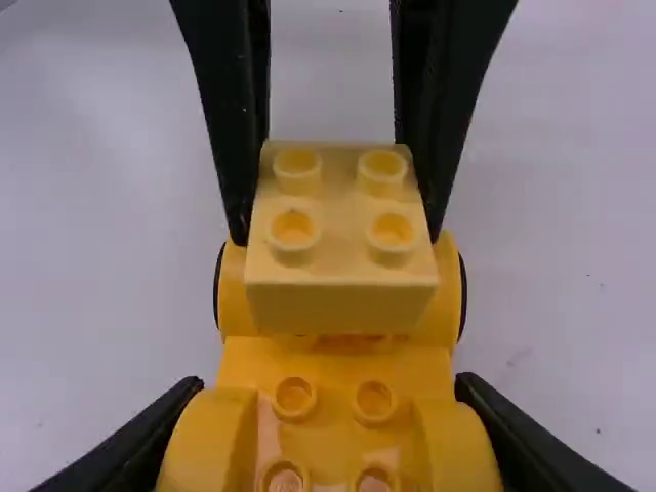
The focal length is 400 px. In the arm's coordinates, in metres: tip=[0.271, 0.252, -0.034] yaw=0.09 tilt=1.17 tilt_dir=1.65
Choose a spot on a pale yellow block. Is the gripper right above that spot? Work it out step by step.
Pale yellow block: at (342, 303)
Where the gripper would land: (332, 398)
Gap right in the picture ≈ 0.001 m
Gap up in the picture ≈ 0.003 m
Picture right, in the arm's axes = (cos(yaw), sin(yaw)) = (cos(0.09), sin(0.09)) = (0.996, 0.090)
Picture up, in the arm's axes = (-sin(yaw), cos(yaw)) = (-0.090, 0.996)
Move = gap right × picture right + gap up × picture up = 0.001 × (0.996, 0.090) + 0.003 × (-0.090, 0.996) = (0.001, 0.003) m
Goal = tip + move = (0.271, 0.252) + (0.001, 0.003) = (0.272, 0.255) m
Distance to move = √(0.001² + 0.003²) = 0.003 m
Lined up (within 0.02 m)? 0.003 < 0.02, so yes
